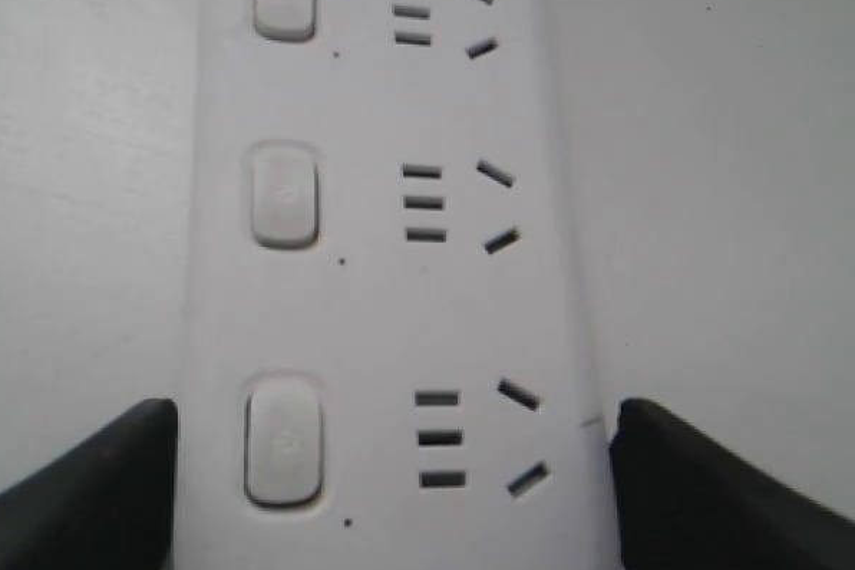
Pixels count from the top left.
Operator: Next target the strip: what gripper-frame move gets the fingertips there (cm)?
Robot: About 0.4 centimetres to the left, 2.8 centimetres up and 0.7 centimetres forward.
